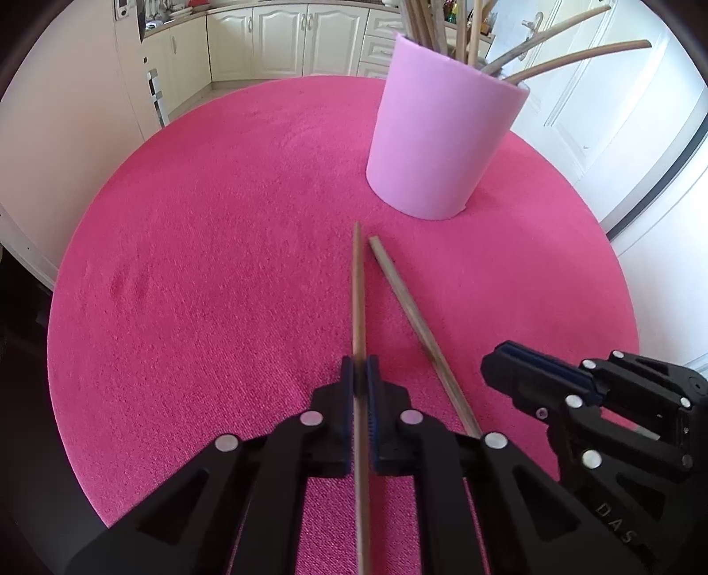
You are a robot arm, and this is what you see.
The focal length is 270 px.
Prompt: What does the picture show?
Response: A black gripper holds a thin wooden stick over a round pink surface, with another stick lying beside it, a pink cup of sticks behind, and white kitchen cabinets in the background.

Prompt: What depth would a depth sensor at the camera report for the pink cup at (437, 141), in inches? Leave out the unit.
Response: 5.3

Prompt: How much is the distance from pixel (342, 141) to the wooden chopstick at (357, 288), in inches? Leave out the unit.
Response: 5.7

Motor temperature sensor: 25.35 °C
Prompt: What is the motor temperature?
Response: 25.35 °C

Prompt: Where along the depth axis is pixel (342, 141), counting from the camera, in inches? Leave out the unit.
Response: 8.3

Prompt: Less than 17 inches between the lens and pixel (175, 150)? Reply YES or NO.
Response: YES

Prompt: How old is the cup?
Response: The photo can't tell me how old the cup is.

